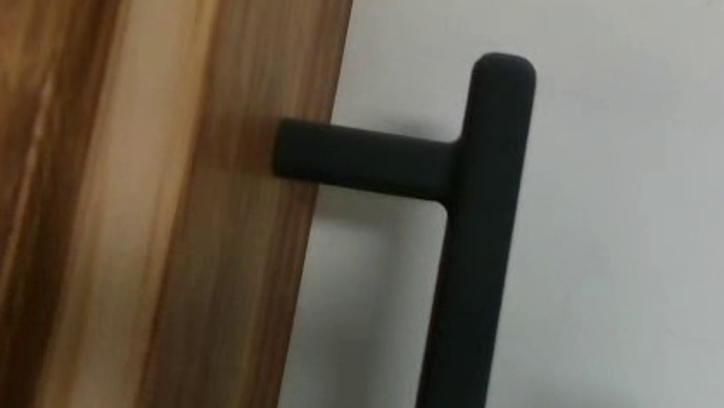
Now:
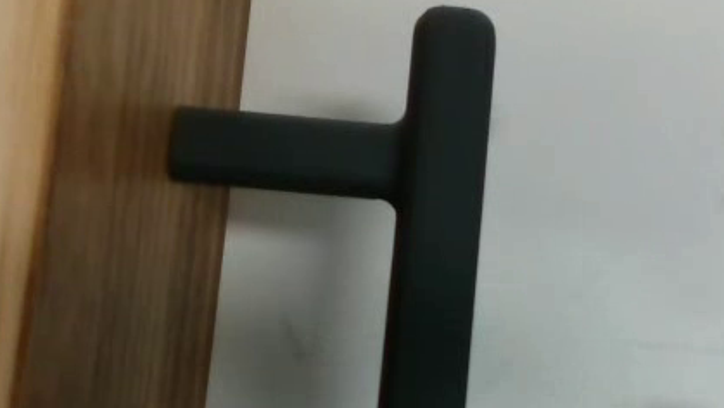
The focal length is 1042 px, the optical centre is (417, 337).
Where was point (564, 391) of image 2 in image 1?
out of view
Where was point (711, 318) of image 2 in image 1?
out of view
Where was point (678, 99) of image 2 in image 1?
out of view
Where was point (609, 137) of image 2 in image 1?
out of view
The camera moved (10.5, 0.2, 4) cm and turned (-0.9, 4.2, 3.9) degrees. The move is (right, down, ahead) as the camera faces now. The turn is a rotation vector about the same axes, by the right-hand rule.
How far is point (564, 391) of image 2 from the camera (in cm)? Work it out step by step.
Same point in image 1: out of view, so can't triangulate
Depth ≈ 23.2 cm
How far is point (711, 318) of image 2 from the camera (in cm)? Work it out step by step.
Same point in image 1: out of view, so can't triangulate
Depth ≈ 23.5 cm
